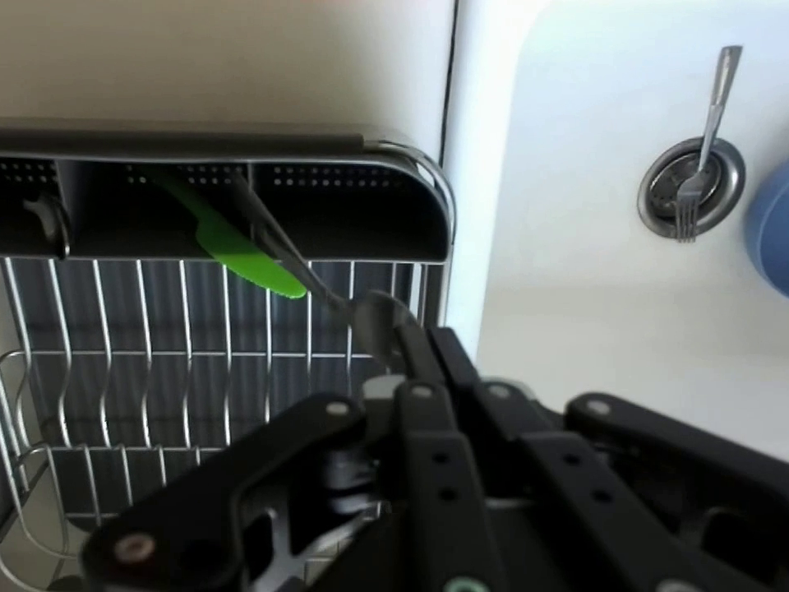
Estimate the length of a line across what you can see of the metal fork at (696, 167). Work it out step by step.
True size ≈ 19.7 cm
Edge pixels: (679, 241), (727, 46)
Size in the image = sqrt((727 - 679)^2 + (241 - 46)^2) = 201 px
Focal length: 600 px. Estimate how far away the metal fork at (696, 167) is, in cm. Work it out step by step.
Distance from the camera = focal length * true size / size in the image = 600 * 19.7 / 201 = 58.8 cm
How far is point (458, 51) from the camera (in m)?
0.414
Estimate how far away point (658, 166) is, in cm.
63.2
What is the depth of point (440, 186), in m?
0.327
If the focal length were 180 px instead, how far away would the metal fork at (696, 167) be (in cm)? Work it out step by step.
Distance from the camera = focal length * true size / size in the image = 180 * 19.7 / 201 = 17.6 cm
